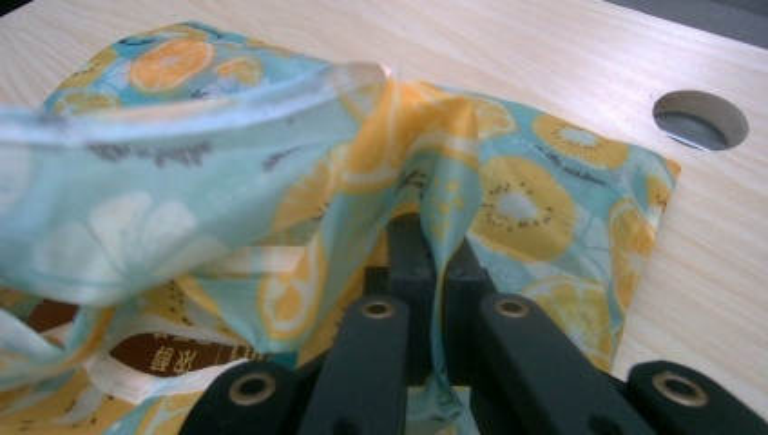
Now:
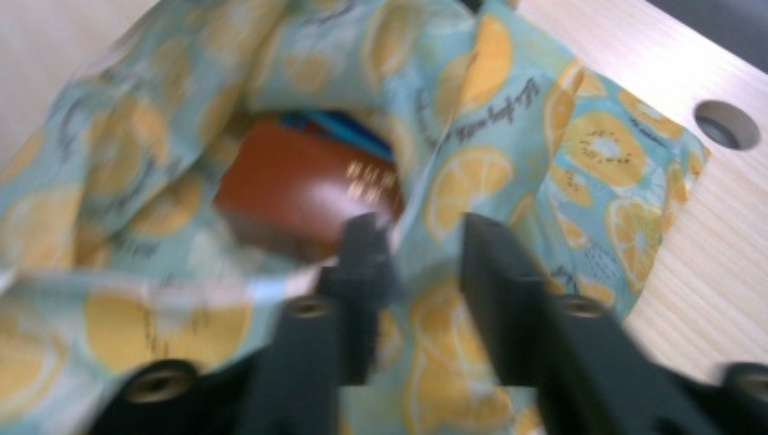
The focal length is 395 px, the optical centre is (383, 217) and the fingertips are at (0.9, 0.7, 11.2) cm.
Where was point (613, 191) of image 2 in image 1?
[529, 272]
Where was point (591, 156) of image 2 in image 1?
[498, 224]
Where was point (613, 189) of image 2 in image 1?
[529, 269]
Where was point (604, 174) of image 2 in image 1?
[516, 248]
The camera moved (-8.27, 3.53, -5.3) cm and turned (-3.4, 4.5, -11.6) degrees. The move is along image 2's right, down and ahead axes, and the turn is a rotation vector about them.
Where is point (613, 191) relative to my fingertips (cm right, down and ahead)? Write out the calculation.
Match in image 1: (529, 272)
Lens distortion: small
Without the rotation = (529, 272) rotated by (3.4, -4.5, 11.6) degrees = (483, 272)
Parallax in x = 483 - 613 = -130 px
Pixels from centre = 483 - 383 = 100 px
Depth = (focal length · move right - pixels from centre · move ahead) / parallax = (395 · (-8.27) - 100 · (-5.3)) / (-130) = (-3266.65 - (-530)) / (-130) = -2736.65 / (-130) = 21.1 cm
Right of the camera = (x - centre x) · depth / focal length = (613 - 383) · 21.1 / 395 = 12.3 cm
Down from the camera = (y - centre y) · depth / focal length = (191 - 217) · 21.1 / 395 = -1.4 cm
From the fingertips = (right, down, depth) - fingertips = (12.3, -1.4, 21.1) - (0.9, 0.7, 11.2) = (11.4, -2.1, 9.9) cm
Between the fingers? no
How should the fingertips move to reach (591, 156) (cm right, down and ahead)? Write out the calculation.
Match in image 1: (498, 224)
Lens distortion: small
Without the rotation = (498, 224) rotated by (3.4, -4.5, 11.6) degrees = (464, 220)
Parallax in x = 464 - 591 = -127 px
Pixels from centre = 464 - 383 = 81 px
Depth = (focal length · move right - pixels from centre · move ahead) / parallax = (395 · (-8.27) - 81 · (-5.3)) / (-127) = (-3266.65 - (-429.3)) / (-127) = -2837.35 / (-127) = 22.3 cm
Right of the camera = (x - centre x) · depth / focal length = (591 - 383) · 22.3 / 395 = 11.7 cm
Down from the camera = (y - centre y) · depth / focal length = (156 - 217) · 22.3 / 395 = -3.4 cm
From the fingertips = (right, down, depth) - fingertips = (11.7, -3.4, 22.3) - (0.9, 0.7, 11.2) = (10.8, -4.1, 11.1) cm
Between the fingers? no
